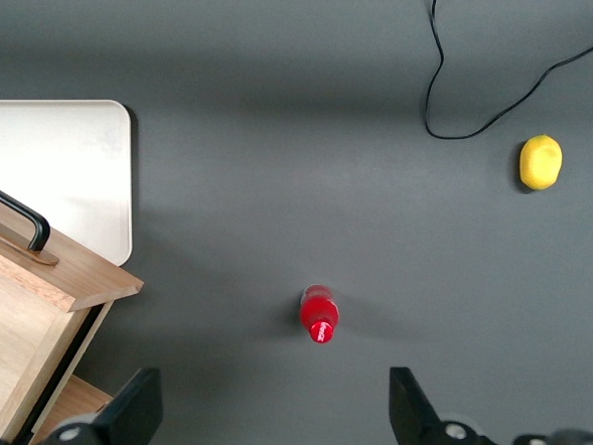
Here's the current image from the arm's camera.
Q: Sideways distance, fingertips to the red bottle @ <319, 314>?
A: Right 3.7cm.
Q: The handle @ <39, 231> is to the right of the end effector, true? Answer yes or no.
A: No.
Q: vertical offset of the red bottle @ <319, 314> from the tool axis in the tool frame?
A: Down 7.6cm.
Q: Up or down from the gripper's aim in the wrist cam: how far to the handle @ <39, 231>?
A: Up 3.6cm.
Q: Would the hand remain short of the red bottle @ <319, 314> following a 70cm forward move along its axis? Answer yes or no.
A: No.
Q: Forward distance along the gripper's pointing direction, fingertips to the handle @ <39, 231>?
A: 21.6cm.
